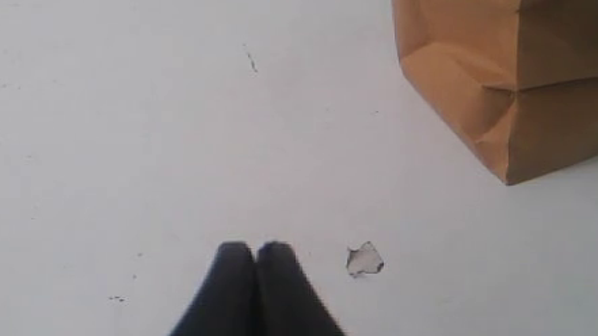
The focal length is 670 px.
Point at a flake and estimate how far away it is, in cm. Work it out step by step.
Position in the image: (364, 259)
Edge pixels: (346, 266), (380, 254)
Size in pixels = √((380 - 346)² + (266 - 254)²) = 36 px
Real size ≈ 2.0 cm
Distance = focal length × real size / size in pixels = 670 × 2.0 / 36 = 37.2 cm
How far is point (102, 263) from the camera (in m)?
0.416
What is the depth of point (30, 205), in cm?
46.7
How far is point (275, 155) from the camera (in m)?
0.462
